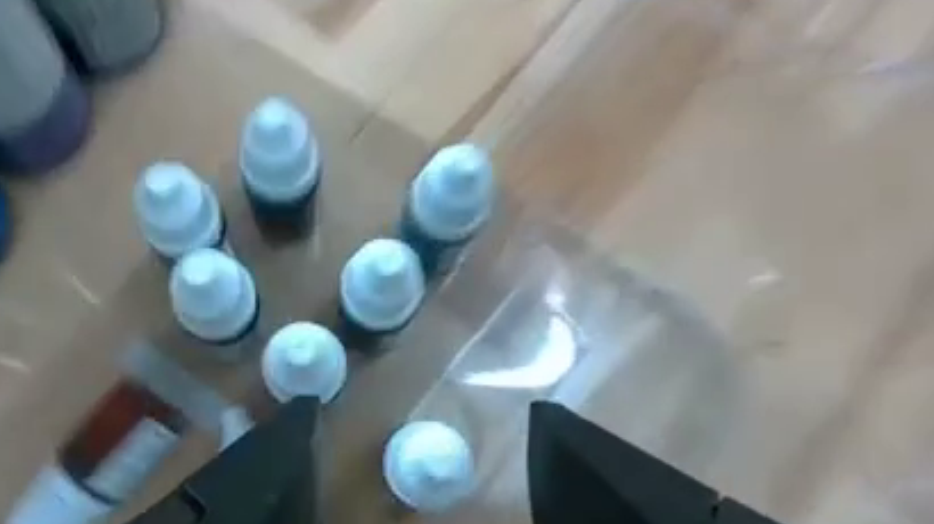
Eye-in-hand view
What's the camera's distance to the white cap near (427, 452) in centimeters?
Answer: About 14 cm from the camera.
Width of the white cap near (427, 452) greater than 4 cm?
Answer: no
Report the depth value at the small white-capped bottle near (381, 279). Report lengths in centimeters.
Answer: Roughly 15 cm.
